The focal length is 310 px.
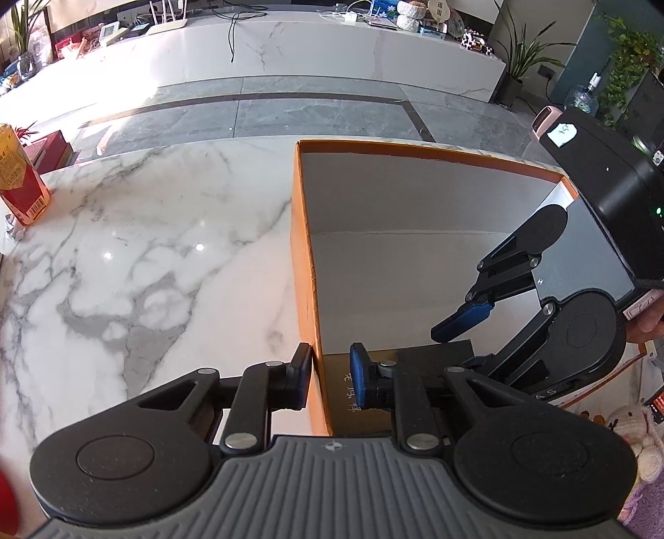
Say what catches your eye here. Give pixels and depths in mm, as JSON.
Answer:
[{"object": "black box", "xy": [432, 353], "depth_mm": 228}, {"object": "marble bench", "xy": [145, 249], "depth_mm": 275}, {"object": "orange box", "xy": [415, 147], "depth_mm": 221}]

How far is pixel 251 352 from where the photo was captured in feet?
0.801

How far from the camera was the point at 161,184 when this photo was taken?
0.320 metres

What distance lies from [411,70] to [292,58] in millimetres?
610

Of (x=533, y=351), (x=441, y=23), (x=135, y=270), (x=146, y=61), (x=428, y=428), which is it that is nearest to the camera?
(x=428, y=428)

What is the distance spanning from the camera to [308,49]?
1.154 metres

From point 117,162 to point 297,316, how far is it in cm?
33.8

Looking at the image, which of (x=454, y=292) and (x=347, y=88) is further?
(x=347, y=88)

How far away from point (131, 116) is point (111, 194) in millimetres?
1126

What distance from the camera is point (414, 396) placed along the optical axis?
0.078 meters

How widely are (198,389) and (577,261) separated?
7.38 inches

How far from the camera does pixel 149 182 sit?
1.048ft

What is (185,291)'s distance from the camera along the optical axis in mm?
261

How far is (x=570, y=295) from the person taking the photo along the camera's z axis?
0.127 meters

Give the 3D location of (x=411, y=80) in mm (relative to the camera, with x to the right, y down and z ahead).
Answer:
(419, -1036, 1356)

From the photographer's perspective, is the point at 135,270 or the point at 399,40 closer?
the point at 135,270

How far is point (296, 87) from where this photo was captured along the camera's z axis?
1205mm

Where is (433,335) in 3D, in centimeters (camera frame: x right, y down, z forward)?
(8.2, 4.8, 23.9)
